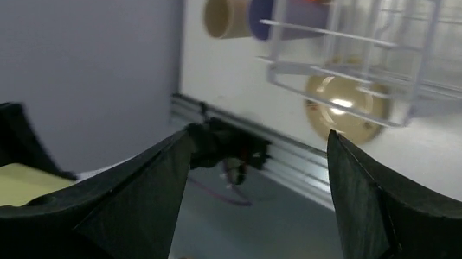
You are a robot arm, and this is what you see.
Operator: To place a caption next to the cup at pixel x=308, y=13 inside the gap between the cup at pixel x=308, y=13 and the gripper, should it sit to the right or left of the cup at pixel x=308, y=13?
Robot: Left.
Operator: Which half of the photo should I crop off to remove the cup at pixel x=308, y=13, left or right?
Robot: Right.
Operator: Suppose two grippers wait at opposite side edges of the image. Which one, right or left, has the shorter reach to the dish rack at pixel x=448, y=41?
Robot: Right.
